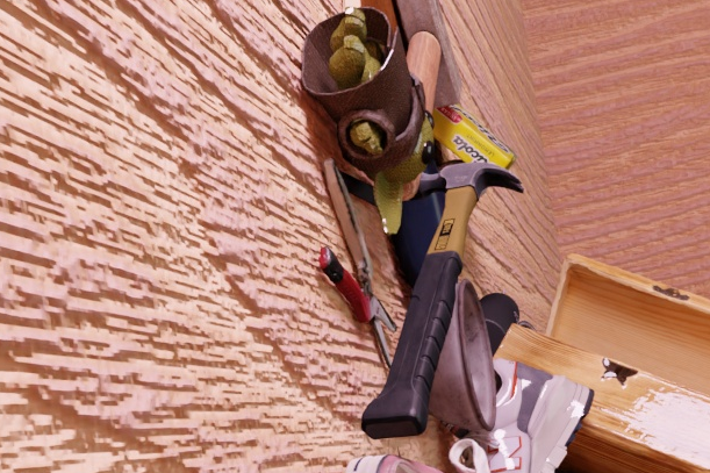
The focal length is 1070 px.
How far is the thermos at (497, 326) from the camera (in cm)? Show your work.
Opposite edges: (482, 296), (495, 352)
Real size across the line of sight ~ 7.3 cm
Size in pixels = sqrt((495 - 482)**2 + (352 - 296)**2) = 57 px
Depth = focal length * real size / size in pixels = 1070 * 7.3 / 57 = 137.0 cm
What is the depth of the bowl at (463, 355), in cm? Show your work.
Opposite edges: (468, 279), (454, 430)
Real size across the line of sight ~ 14.3 cm
Size in pixels = sqrt((468 - 454)**2 + (430 - 279)**2) = 152 px
Depth = focal length * real size / size in pixels = 1070 * 14.3 / 152 = 100.7 cm
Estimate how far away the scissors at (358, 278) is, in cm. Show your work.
Opposite edges: (323, 169), (390, 362)
Real size across the line of sight ~ 16.2 cm
Size in pixels = sqrt((390 - 323)**2 + (362 - 169)**2) = 204 px
Depth = focal length * real size / size in pixels = 1070 * 16.2 / 204 = 85.0 cm
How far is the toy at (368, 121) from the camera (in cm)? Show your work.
Opposite edges: (305, 42), (402, 215)
Real size across the line of sight ~ 15.6 cm
Size in pixels = sqrt((402 - 305)**2 + (215 - 42)**2) = 198 px
Depth = focal length * real size / size in pixels = 1070 * 15.6 / 198 = 84.3 cm
